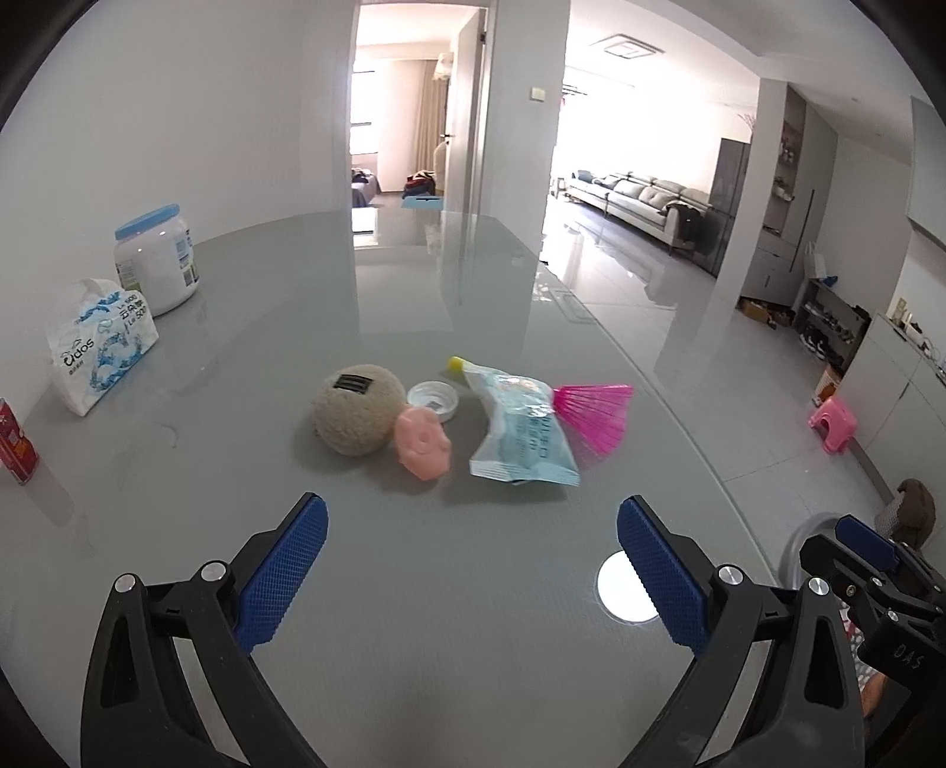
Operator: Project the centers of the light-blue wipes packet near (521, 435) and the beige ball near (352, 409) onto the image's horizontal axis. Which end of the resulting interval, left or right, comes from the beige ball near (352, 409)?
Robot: Left
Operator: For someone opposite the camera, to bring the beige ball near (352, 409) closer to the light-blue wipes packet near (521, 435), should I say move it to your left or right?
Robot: Left
